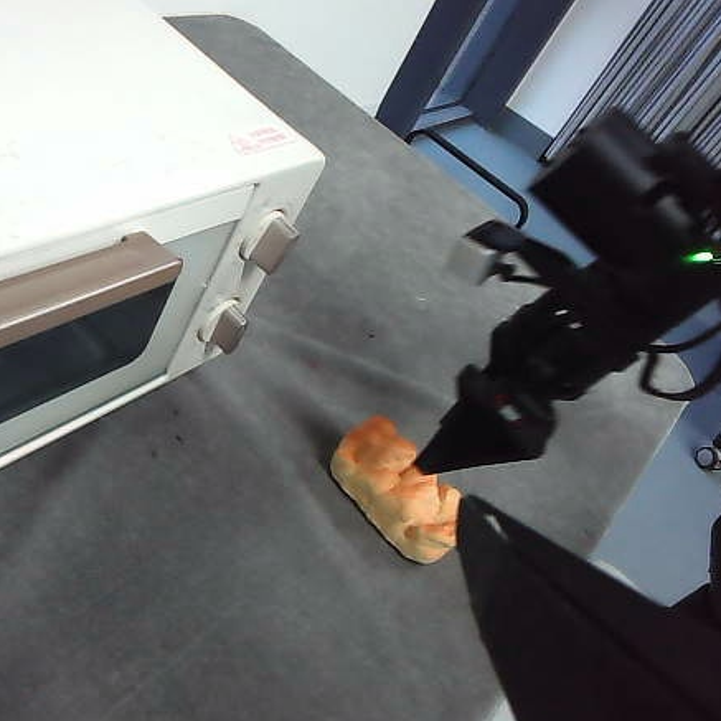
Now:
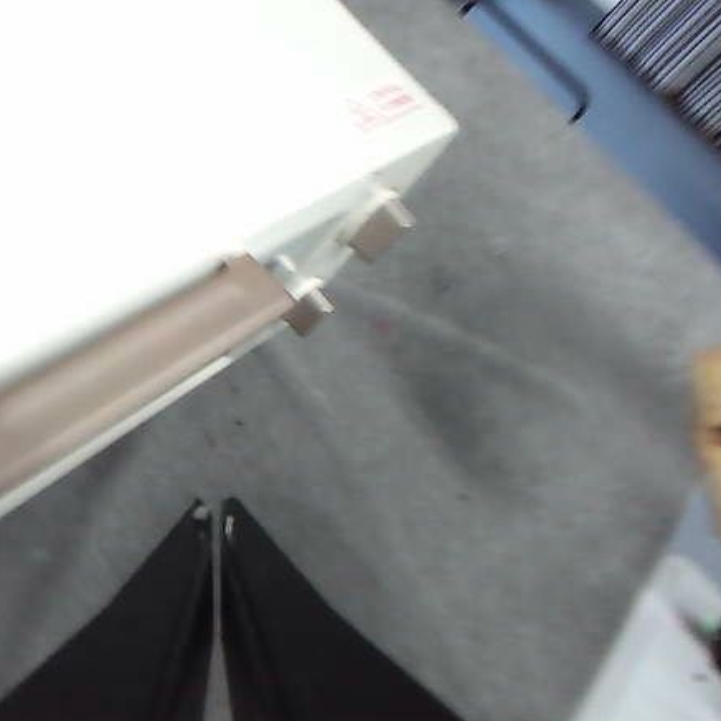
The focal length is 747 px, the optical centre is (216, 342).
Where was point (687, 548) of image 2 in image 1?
[612, 555]
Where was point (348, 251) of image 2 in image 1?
[259, 273]
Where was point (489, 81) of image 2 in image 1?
[409, 176]
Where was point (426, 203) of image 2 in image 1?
[348, 267]
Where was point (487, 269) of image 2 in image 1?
[410, 321]
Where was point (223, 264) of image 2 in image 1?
[124, 237]
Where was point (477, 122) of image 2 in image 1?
[399, 207]
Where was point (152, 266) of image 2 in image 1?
[60, 224]
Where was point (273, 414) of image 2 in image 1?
[210, 431]
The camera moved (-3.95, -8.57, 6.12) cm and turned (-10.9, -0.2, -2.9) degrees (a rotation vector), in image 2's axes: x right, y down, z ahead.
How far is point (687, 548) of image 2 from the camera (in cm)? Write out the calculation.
In image 1: (612, 555)
Lens distortion: small
Without the rotation = (612, 555) rotated by (10.9, 0.2, 2.9) degrees = (593, 427)
Disparity in y = 427 - 548 = -121 px
Pixels from centre = 427 - 342 = 85 px
Depth = (focal length * move down - pixels from centre * move ahead) / disparity = (747 * (-8.57) - 85 * 6.12) / (-121) = (-6401.79 - 520.2) / (-121) = -6921.99 / (-121) = 57.2 cm
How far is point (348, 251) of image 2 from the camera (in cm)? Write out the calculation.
In image 1: (259, 273)
Lens distortion: small
Without the rotation = (259, 273) rotated by (10.9, 0.2, 2.9) degrees = (270, 128)
Disparity in y = 128 - 251 = -123 px
Pixels from centre = 128 - 342 = -214 px
Depth = (focal length * move down - pixels from centre * move ahead) / disparity = (747 * (-8.57) - (-214) * 6.12) / (-123) = (-6401.79 - (-1309.68)) / (-123) = -5092.11 / (-123) = 41.4 cm
